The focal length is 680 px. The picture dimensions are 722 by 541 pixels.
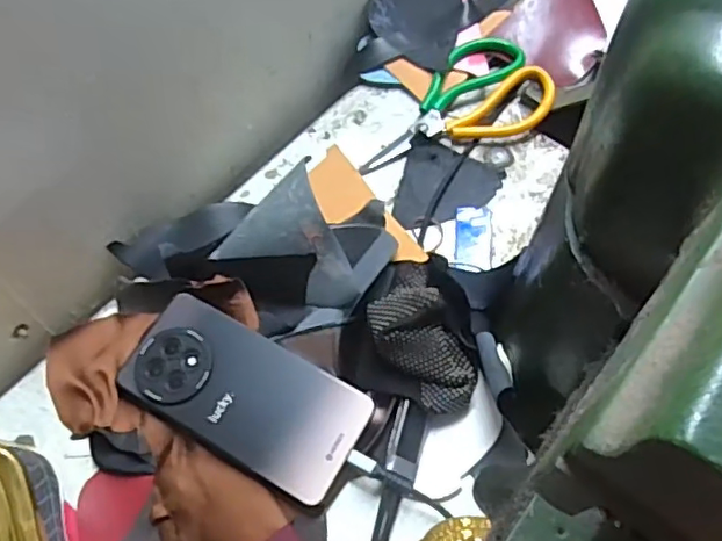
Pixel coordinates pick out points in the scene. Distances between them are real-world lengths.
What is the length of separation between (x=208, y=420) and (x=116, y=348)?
0.09 m

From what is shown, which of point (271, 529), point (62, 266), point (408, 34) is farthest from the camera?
point (408, 34)

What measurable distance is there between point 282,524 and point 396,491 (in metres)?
0.07

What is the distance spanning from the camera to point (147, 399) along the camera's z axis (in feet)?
1.47

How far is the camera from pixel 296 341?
46.7 centimetres

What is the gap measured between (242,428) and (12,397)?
0.17m

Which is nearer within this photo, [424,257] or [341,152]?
[424,257]

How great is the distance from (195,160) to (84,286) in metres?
0.13

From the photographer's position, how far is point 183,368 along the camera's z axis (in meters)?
0.45

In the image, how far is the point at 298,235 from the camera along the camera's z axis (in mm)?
469

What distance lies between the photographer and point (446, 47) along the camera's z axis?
61.7 centimetres

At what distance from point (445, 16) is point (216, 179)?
0.856 ft

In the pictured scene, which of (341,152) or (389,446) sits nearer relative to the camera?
(389,446)

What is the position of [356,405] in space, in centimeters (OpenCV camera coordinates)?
(-0.3, 8.7, 44.1)

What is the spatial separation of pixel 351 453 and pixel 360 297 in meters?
0.10

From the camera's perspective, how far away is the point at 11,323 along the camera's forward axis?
483mm

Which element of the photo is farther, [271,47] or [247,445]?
[271,47]

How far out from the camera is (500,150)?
1.905 feet

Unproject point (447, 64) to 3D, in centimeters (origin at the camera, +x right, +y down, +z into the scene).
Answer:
(7.6, -18.1, 60.0)

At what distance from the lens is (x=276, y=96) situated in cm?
59.2

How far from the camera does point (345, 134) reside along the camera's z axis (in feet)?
1.93

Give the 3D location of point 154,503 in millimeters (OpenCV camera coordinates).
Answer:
(-129, 146, 428)

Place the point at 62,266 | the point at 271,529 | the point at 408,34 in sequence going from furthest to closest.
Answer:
the point at 408,34, the point at 62,266, the point at 271,529
